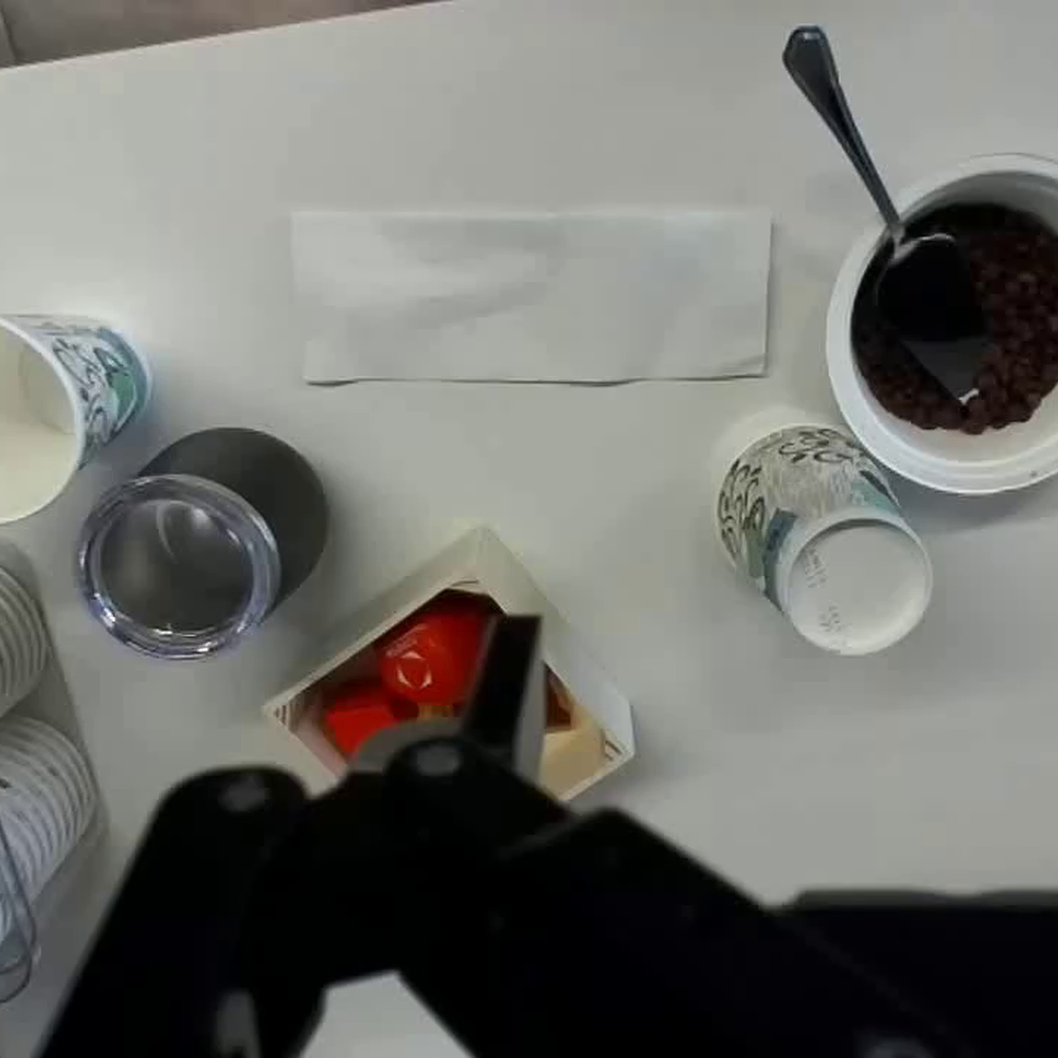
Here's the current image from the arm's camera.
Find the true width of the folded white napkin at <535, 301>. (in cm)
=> Roughly 8.3 cm.
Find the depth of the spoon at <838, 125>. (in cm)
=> 49.6 cm from the camera.
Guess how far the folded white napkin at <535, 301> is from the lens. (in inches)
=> The camera is 21.1 in from the folded white napkin at <535, 301>.
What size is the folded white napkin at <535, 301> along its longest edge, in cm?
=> Looks like 23.5 cm.
